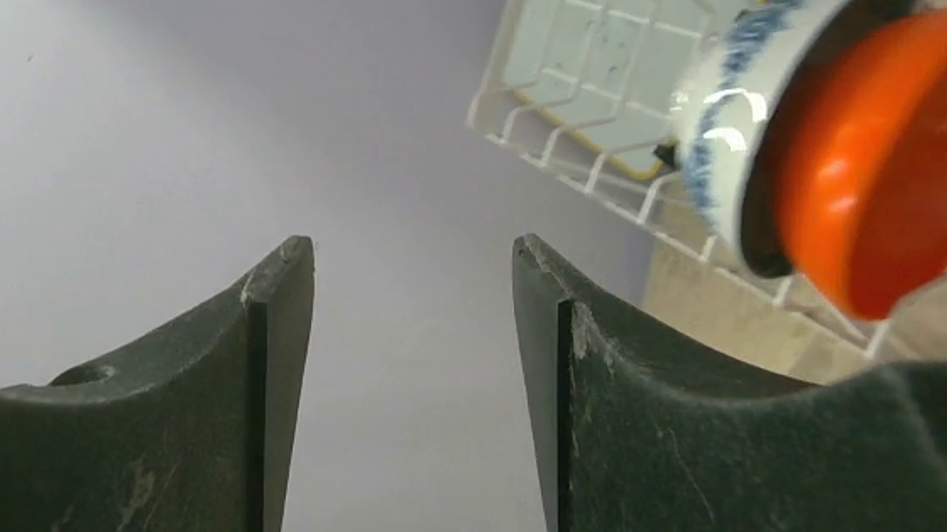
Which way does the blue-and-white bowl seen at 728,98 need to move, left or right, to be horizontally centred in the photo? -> Left.
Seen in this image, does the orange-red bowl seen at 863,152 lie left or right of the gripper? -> Right.
